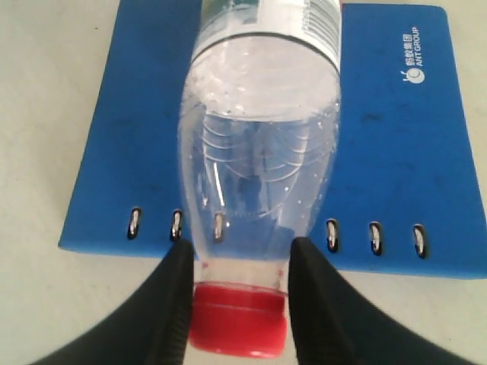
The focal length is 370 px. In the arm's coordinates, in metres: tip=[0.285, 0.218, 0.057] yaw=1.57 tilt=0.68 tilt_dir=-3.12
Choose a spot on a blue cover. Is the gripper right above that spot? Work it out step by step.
Blue cover: at (405, 174)
Where the gripper would land: (247, 271)
Offset right in the picture ~ 0.075 m
Offset up in the picture ~ 0.047 m
Picture right, in the arm's axes = (cos(yaw), sin(yaw)) = (cos(1.57), sin(1.57)) = (0.001, 1.000)
Picture up, in the arm's axes = (-sin(yaw), cos(yaw)) = (-1.000, 0.001)
Move = offset right * picture right + offset up * picture up = 0.075 * (0.001, 1.000) + 0.047 * (-1.000, 0.001) = (-0.047, 0.075) m
New position = tip + move = (0.285, 0.218) + (-0.047, 0.075) = (0.238, 0.293) m
Distance to move = sqrt((-0.047)**2 + 0.075**2) = 0.089 m
Lined up (within 0.02 m)? 0.089 >= 0.02, so no
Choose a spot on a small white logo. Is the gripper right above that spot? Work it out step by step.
Small white logo: at (415, 75)
Where the gripper would land: (247, 271)
Offset right in the picture ~ 0.088 m
Offset up in the picture ~ 0.103 m
Picture right, in the arm's axes = (cos(yaw), sin(yaw)) = (cos(1.57), sin(1.57)) = (0.001, 1.000)
Picture up, in the arm's axes = (-sin(yaw), cos(yaw)) = (-1.000, 0.001)
Move = offset right * picture right + offset up * picture up = 0.088 * (0.001, 1.000) + 0.103 * (-1.000, 0.001) = (-0.103, 0.088) m
New position = tip + move = (0.285, 0.218) + (-0.103, 0.088) = (0.182, 0.306) m
Distance to move = sqrt((-0.103)**2 + 0.088**2) = 0.135 m
Lined up (within 0.02 m)? 0.135 >= 0.02, so no
